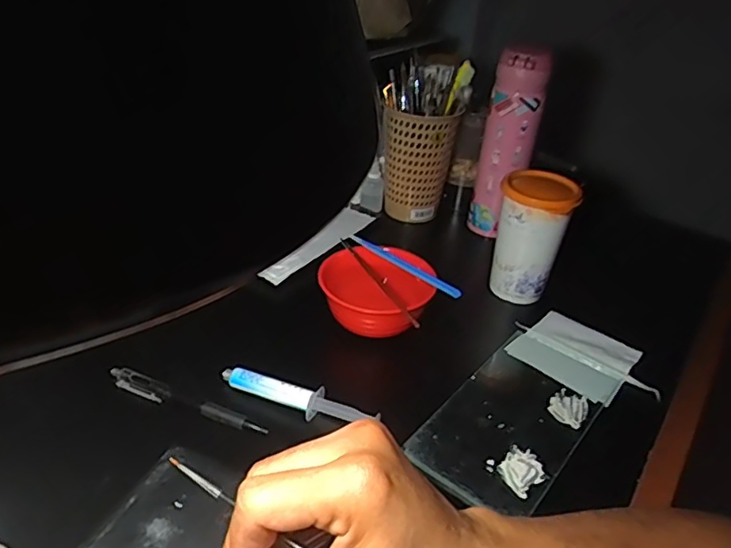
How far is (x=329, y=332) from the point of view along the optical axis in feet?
1.968

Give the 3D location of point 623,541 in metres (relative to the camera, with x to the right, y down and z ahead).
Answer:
(0.133, 0.137, 0.298)

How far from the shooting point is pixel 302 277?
0.602 meters

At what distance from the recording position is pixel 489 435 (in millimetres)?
456

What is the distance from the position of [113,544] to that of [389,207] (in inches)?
20.34

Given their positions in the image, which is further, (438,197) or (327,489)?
(438,197)

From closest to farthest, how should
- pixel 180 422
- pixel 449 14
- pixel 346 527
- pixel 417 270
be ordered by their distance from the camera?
1. pixel 346 527
2. pixel 180 422
3. pixel 417 270
4. pixel 449 14

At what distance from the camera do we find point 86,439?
0.434 m

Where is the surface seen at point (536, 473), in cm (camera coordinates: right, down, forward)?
(12.5, 14.7, 42.5)

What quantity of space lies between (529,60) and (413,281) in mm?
277

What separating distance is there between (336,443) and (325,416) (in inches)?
8.14

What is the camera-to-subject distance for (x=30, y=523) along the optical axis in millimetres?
380

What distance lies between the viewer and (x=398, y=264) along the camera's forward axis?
0.566 meters

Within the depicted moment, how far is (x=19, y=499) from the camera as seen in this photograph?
1.292 feet

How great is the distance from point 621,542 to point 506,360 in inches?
9.59

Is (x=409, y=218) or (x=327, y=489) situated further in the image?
(x=409, y=218)

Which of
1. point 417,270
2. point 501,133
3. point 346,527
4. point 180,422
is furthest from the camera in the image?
point 501,133

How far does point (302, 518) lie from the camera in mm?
227

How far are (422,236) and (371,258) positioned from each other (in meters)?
0.286

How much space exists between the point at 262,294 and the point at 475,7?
80.2 centimetres

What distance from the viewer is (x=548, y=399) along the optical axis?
49.0 cm

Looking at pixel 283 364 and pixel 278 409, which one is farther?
pixel 283 364

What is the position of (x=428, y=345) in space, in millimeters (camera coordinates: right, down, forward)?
(63, 72, 582)
